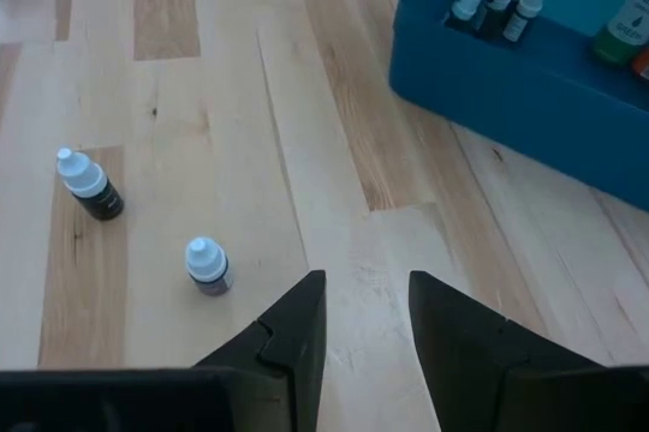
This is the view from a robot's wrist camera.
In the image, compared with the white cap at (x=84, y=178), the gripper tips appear lower.
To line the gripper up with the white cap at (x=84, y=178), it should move 13 cm to the left and 1 cm up.
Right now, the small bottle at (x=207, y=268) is 9 cm from the gripper tips.
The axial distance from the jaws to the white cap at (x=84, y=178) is 8 cm.
